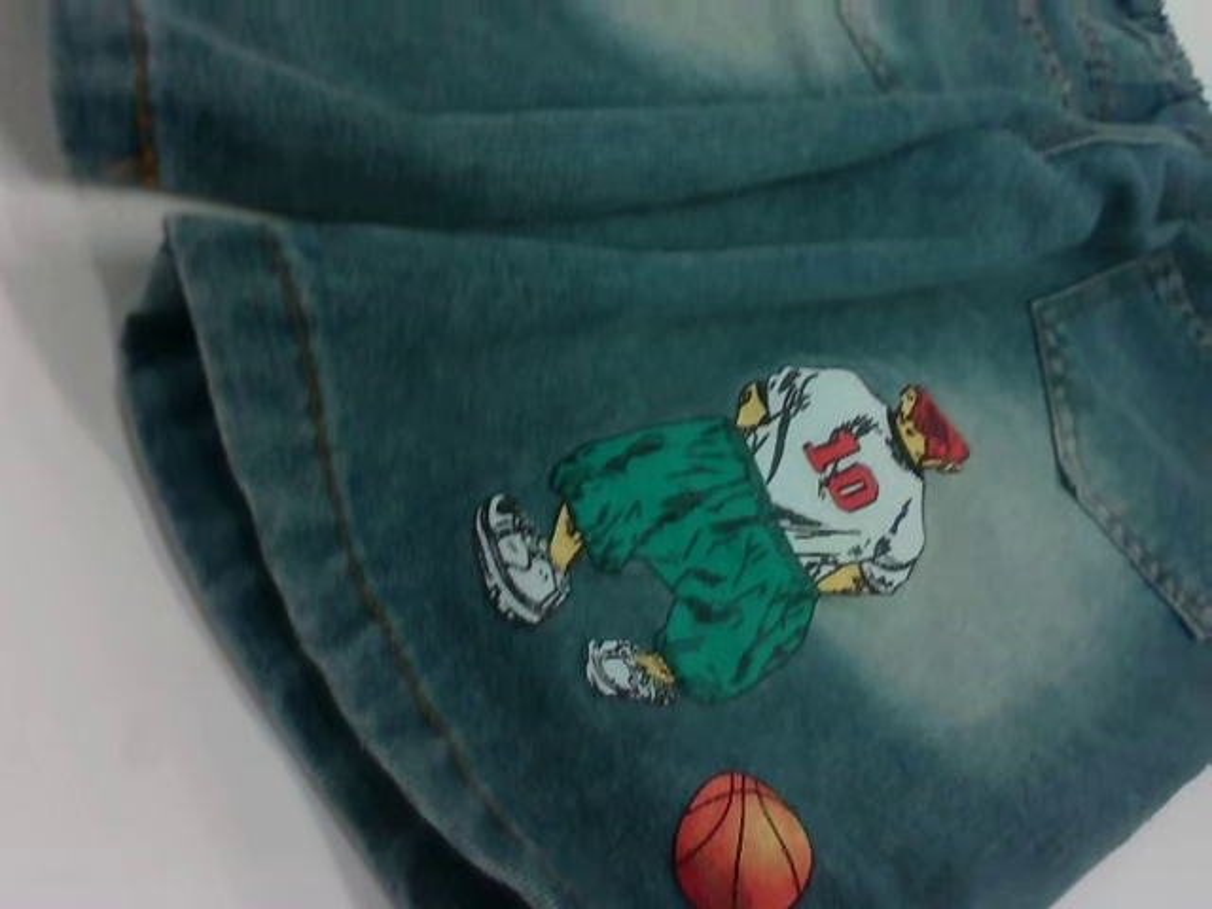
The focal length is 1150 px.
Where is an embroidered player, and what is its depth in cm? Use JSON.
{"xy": [760, 512], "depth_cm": 25.9}
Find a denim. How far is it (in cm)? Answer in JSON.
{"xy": [557, 226], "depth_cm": 24.5}
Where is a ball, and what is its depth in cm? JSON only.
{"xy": [743, 851], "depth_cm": 21.7}
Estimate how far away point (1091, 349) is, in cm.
37.7
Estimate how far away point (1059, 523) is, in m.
0.329
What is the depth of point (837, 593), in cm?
26.3
